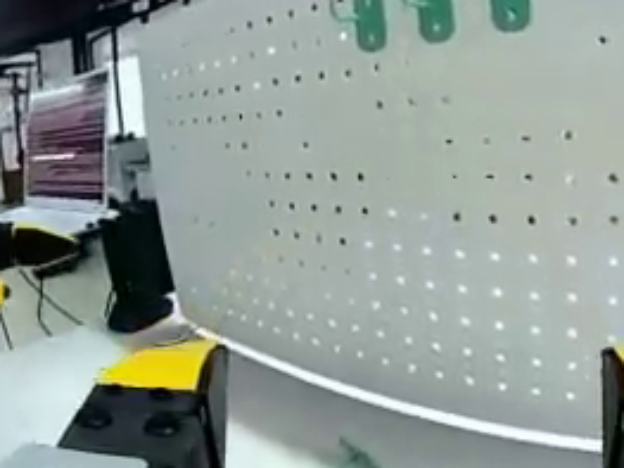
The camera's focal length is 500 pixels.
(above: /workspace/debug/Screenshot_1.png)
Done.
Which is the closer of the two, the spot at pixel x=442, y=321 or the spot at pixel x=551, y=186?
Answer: spot at pixel x=551, y=186
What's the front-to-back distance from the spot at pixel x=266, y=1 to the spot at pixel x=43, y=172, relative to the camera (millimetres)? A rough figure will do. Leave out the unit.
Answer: 534
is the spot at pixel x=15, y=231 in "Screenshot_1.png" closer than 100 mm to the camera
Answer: no
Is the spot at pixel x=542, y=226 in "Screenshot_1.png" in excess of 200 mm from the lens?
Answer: yes
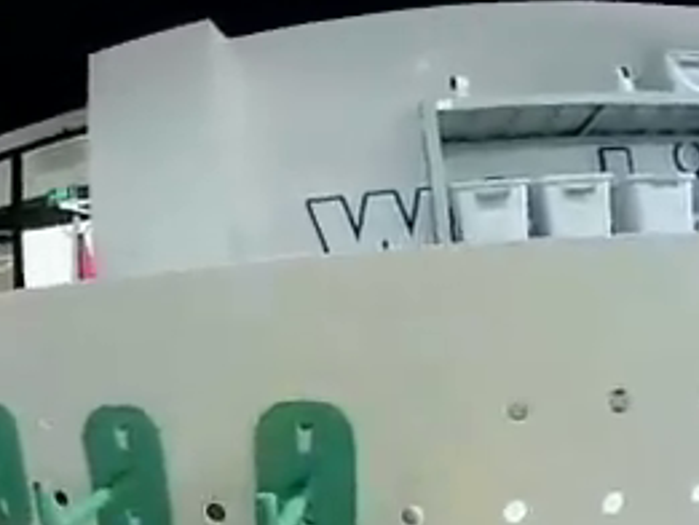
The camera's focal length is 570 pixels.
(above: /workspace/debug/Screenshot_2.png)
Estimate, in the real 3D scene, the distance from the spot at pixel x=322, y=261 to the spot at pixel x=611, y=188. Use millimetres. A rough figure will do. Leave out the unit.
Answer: 2206
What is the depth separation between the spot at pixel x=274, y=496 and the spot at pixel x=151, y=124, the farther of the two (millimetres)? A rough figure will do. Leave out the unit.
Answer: 2553
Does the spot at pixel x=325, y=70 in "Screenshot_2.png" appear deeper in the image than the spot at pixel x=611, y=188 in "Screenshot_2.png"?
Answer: yes
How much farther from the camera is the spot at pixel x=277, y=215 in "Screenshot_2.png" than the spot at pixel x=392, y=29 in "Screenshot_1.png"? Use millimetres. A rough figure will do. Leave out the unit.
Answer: 2381
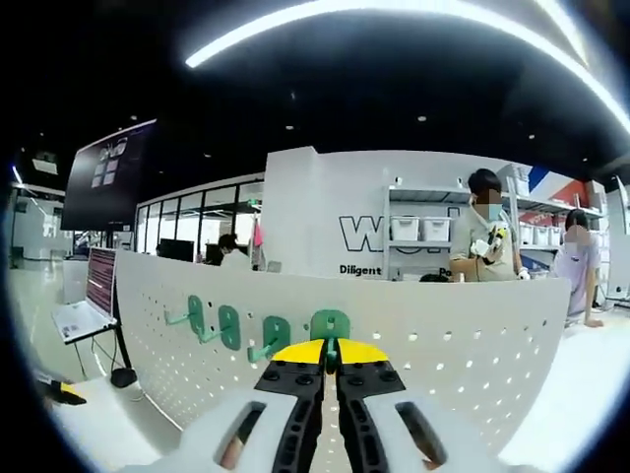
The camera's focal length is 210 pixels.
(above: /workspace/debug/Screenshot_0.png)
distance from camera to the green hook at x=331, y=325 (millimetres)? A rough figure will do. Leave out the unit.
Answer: 124
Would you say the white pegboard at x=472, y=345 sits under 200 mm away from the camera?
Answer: yes
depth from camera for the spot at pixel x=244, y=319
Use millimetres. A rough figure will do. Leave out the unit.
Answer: 161
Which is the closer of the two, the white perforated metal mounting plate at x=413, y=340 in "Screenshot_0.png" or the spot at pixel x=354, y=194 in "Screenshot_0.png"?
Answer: white perforated metal mounting plate at x=413, y=340 in "Screenshot_0.png"
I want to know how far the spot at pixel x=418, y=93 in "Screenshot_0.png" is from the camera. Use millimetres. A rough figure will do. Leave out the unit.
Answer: 1588
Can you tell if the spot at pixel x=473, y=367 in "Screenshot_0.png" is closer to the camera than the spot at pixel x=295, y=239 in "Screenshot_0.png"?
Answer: yes
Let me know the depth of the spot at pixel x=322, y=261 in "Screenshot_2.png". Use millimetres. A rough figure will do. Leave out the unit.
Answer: 134
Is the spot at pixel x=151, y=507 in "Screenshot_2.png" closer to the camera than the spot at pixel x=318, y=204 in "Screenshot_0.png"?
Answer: yes
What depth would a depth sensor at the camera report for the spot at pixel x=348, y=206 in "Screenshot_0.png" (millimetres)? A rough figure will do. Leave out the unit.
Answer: 2661
